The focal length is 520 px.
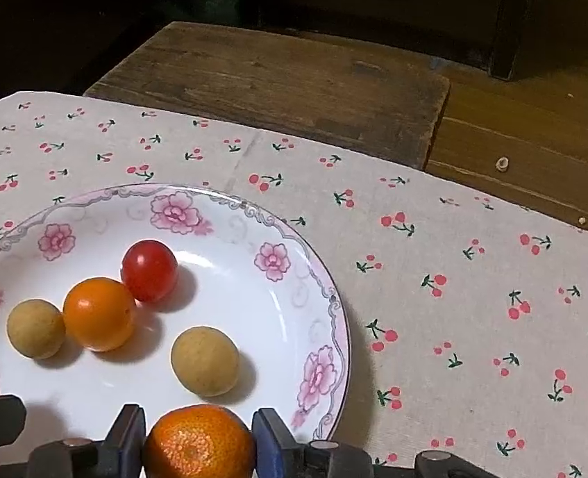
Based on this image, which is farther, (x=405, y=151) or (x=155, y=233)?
(x=405, y=151)

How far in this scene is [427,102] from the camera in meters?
0.39

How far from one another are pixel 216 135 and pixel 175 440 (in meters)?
0.25

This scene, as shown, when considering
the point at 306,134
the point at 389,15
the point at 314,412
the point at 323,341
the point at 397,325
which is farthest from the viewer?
the point at 389,15

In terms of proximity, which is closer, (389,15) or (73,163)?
(73,163)

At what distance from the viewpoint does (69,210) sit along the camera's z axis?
0.25 meters

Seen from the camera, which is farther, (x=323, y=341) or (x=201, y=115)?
(x=201, y=115)

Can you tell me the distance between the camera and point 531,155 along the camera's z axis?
2.554 ft

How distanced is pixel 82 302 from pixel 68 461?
13.2 centimetres

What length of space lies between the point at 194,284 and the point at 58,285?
7.0 centimetres

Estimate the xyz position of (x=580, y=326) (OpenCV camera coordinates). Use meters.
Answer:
(0.153, 0.040, 0.241)

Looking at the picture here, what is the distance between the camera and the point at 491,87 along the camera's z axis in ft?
2.95

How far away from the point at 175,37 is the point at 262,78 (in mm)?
119

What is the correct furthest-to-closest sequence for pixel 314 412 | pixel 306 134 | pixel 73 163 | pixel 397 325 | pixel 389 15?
1. pixel 389 15
2. pixel 306 134
3. pixel 73 163
4. pixel 397 325
5. pixel 314 412

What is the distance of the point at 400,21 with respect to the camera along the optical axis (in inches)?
35.32

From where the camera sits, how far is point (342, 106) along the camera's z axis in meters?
0.38

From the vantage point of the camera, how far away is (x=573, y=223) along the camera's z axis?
0.69m

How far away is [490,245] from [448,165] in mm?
507

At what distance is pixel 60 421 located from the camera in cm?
19.6

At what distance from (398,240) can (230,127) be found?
0.453 ft

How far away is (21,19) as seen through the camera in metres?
0.46

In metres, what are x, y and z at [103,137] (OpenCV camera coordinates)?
(-0.130, -0.074, 0.340)

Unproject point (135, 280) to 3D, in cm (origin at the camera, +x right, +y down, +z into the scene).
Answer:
(-7.1, 1.8, 22.5)
